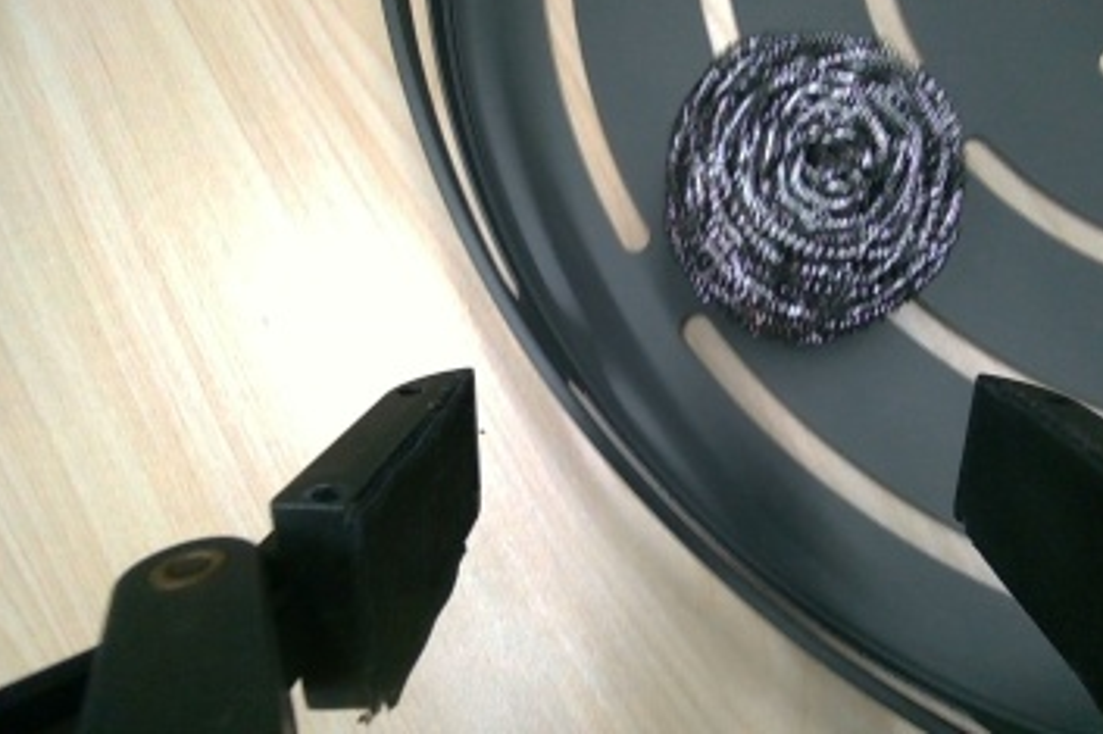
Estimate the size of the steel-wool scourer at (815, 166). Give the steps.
Actual size ≈ 6.1 cm
Edges: (815, 35), (815, 342)
Apparent size = 342 - 35 = 307 px
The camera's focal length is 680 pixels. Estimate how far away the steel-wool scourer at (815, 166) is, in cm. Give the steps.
Distance = focal length · actual size / apparent size = 680 · 6.1 / 307 = 13.5 cm
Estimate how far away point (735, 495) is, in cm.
16.2
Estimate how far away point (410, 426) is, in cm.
7.8
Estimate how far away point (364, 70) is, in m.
0.18
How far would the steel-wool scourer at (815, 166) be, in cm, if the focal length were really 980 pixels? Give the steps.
Distance = focal length · actual size / apparent size = 980 · 6.1 / 307 = 19.5 cm
